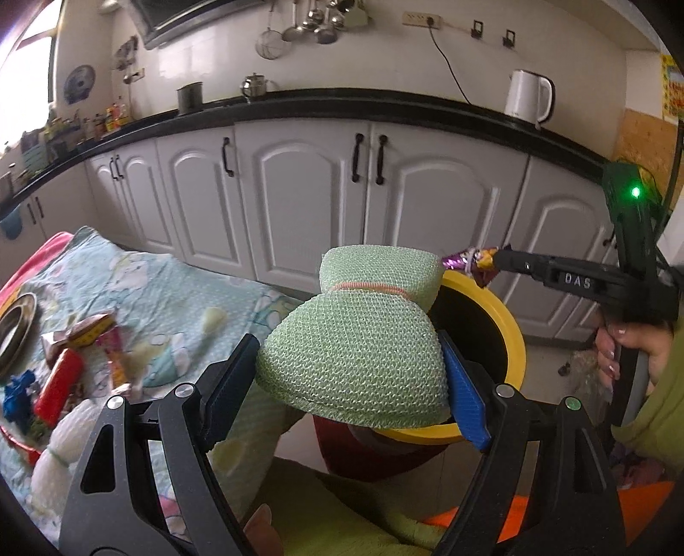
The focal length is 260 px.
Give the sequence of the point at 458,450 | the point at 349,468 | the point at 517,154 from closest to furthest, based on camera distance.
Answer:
1. the point at 349,468
2. the point at 517,154
3. the point at 458,450

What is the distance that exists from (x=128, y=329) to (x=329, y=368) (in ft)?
0.881

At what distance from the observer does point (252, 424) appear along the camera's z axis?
0.173 m

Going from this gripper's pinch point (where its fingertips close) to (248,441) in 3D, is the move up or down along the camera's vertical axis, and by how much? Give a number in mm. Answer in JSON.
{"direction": "down", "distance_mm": 94}

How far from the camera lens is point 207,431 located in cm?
6.1

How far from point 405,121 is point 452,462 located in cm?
87.9

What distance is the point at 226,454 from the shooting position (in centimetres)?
14.5

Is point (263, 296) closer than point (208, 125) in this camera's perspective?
Yes

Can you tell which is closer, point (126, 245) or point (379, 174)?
point (379, 174)

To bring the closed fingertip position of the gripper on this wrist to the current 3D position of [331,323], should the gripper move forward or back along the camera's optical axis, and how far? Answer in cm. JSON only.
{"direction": "back", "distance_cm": 2.3}

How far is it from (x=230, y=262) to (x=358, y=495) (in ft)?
3.054

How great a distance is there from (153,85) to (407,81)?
1.593m

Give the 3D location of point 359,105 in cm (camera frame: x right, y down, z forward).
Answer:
(4.0, -37.7, 51.1)

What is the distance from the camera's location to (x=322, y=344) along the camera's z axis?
0.326ft

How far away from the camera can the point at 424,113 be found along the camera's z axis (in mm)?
480

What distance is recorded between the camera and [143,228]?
3.371ft

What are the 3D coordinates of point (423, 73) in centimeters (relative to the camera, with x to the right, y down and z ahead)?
(33.8, -81.9, 82.1)

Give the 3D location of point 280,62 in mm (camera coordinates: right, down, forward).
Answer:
(-287, -982, 921)

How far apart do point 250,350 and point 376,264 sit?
83 mm

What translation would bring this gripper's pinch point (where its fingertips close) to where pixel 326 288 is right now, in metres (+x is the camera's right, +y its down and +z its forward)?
(-0.008, -0.026, 0.010)

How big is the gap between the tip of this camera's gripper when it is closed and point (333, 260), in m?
0.051

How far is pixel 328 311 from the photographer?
0.114m

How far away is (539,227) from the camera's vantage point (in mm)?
557

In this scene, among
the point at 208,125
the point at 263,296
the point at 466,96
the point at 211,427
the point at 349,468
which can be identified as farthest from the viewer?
the point at 466,96

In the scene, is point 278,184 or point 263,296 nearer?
point 263,296

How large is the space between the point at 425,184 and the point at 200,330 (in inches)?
22.61

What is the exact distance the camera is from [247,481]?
5.55 inches
